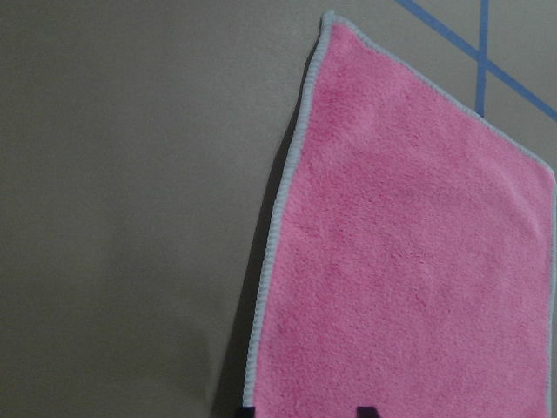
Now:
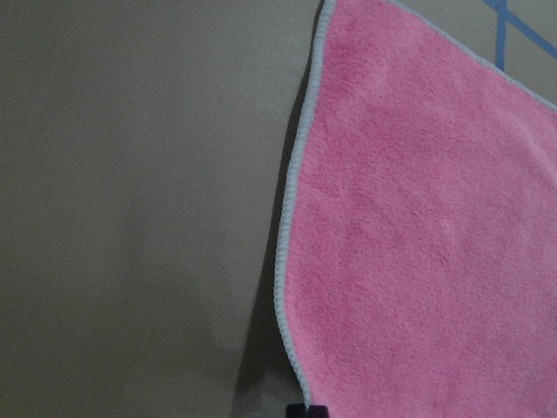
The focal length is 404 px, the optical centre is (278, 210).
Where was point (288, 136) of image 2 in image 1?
[273, 175]
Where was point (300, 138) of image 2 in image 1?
[285, 178]
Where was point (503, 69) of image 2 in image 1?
[485, 117]
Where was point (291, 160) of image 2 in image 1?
[277, 199]
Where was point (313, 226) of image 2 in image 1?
[292, 266]
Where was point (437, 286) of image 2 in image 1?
[414, 331]
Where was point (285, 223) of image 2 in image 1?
[269, 262]
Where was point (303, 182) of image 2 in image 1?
[286, 221]
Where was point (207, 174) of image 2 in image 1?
[190, 210]
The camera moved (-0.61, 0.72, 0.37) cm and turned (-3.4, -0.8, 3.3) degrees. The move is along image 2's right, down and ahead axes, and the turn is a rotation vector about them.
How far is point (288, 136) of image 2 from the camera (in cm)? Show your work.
Same point in image 1: (273, 175)
Lens distortion: small
With the camera's turn undone = (273, 175) rotated by (3.4, 0.8, -3.3) degrees = (276, 151)
Parallax in y = 151 - 136 = 15 px
Pixels from centre = 151 - 210 = -59 px
Depth = (focal length * move down - pixels from centre * move ahead) / parallax = (404 * 0.72 - (-59) * 0.37) / 15 = (290.88 - (-21.83)) / 15 = 312.71 / 15 = 20.8 cm
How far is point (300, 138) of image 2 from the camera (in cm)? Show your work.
Same point in image 1: (285, 178)
Lens distortion: small
With the camera's turn undone = (285, 178) rotated by (3.4, 0.8, -3.3) degrees = (288, 153)
Parallax in y = 153 - 138 = 15 px
Pixels from centre = 153 - 210 = -57 px
Depth = (focal length * move down - pixels from centre * move ahead) / parallax = (404 * 0.72 - (-57) * 0.37) / 15 = (290.88 - (-21.09)) / 15 = 311.97 / 15 = 20.8 cm
